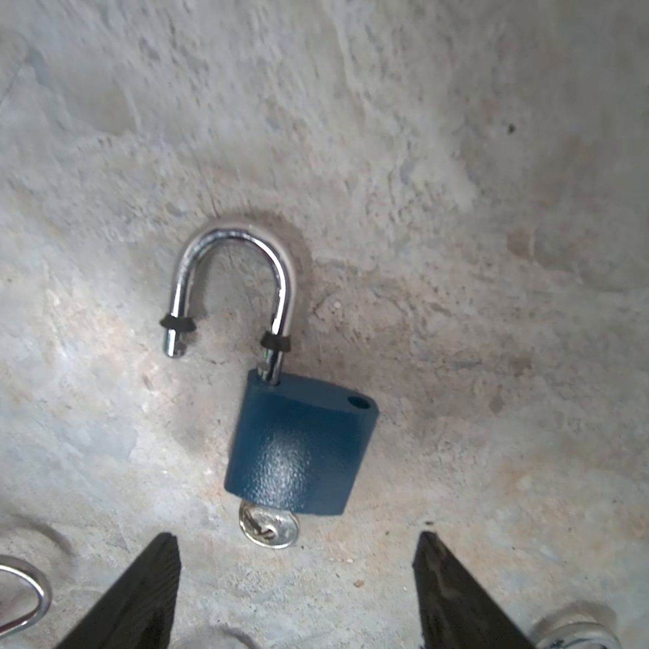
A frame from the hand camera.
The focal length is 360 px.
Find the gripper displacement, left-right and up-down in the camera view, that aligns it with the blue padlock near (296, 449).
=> Pointing the fingers straight at the blue padlock near (296, 449) calls for a shift of 0.2 in to the right and 0.8 in up.
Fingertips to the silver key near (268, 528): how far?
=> The distance from the fingertips to the silver key near (268, 528) is 1.3 in.
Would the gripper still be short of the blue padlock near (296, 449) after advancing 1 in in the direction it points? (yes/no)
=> No
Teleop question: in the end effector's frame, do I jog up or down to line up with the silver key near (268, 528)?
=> To aim directly at the silver key near (268, 528), the end effector must shift, in its own frame, down.
